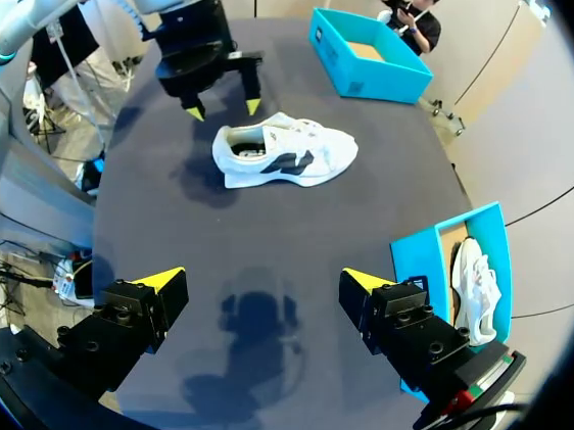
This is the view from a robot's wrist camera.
Determine whether the white shoe is wider than 12 inches. Yes or no?
Answer:
No.
What's the camera depth reading for the white shoe?
Answer:
About 13.8 inches.
I'd like the distance from the camera to the box.
Answer:
About 10.0 inches.
